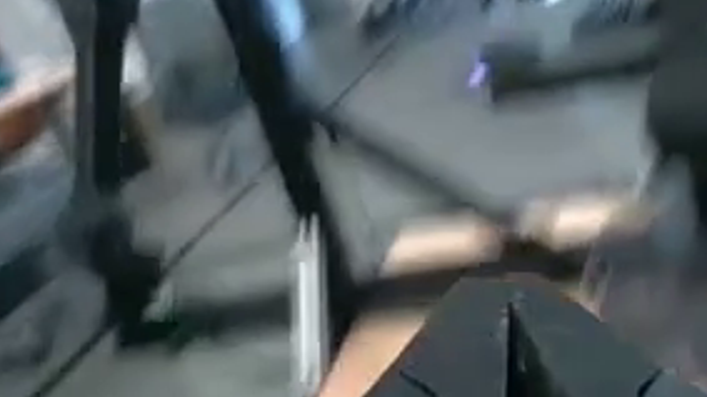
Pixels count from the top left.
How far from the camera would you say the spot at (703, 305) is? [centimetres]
63.2
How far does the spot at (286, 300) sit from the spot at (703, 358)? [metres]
0.440
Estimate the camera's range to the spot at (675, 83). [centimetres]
63.2
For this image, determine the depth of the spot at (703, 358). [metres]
0.582
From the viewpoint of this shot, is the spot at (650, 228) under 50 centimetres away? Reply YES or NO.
NO.
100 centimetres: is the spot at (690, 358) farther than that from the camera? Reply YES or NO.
NO.
